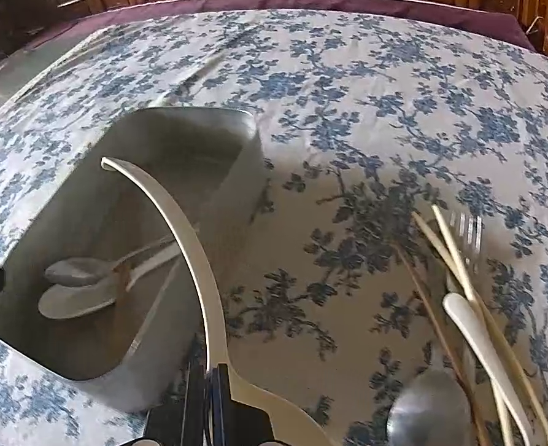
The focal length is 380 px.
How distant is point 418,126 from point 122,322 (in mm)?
297

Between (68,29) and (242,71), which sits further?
(68,29)

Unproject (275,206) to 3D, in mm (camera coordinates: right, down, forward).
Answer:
(1, -12, 274)

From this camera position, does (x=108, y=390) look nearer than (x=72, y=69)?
Yes

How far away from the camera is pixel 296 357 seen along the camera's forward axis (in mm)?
197

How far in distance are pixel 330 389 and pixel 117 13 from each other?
4.897 ft

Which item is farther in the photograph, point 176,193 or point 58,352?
point 176,193

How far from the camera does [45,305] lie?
0.675 feet

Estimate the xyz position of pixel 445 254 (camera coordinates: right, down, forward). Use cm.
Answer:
(11.0, 1.6, 22.2)

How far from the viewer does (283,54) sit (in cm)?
45.0

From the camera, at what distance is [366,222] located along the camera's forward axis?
25.7 cm

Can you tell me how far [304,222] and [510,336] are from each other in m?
0.158

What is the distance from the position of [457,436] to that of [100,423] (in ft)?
0.650

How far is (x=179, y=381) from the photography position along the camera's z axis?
19.3 centimetres

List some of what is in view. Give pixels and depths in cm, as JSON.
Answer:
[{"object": "white spoon", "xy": [191, 249], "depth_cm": 13.7}]

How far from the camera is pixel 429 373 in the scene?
0.576ft

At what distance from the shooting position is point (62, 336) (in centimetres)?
21.4

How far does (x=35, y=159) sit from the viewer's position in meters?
0.372
